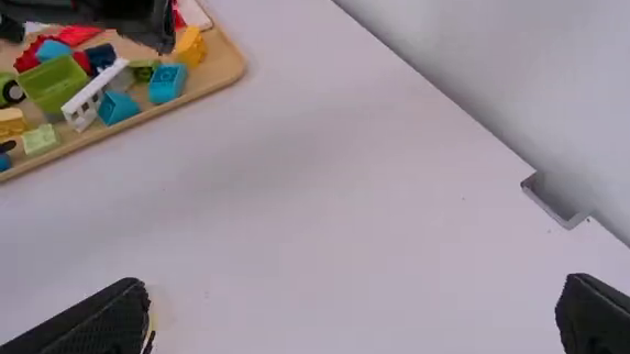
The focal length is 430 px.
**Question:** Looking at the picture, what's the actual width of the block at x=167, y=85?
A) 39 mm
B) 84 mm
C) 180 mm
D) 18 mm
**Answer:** A

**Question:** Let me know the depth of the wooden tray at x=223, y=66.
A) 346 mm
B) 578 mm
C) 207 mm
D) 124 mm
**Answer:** B

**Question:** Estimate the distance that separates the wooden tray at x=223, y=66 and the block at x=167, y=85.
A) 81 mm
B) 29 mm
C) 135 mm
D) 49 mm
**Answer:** A

